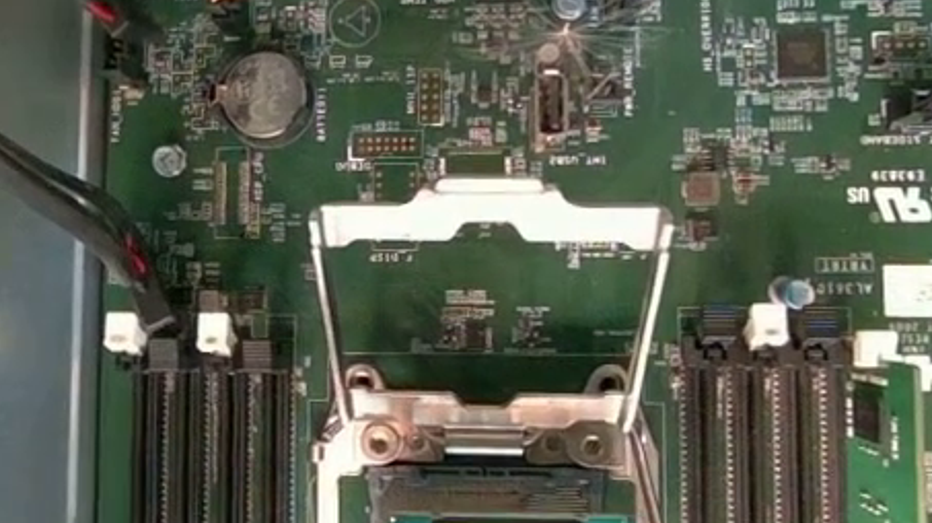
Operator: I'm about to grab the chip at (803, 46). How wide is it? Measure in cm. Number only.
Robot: 1.1
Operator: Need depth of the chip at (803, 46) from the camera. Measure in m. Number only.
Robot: 0.179
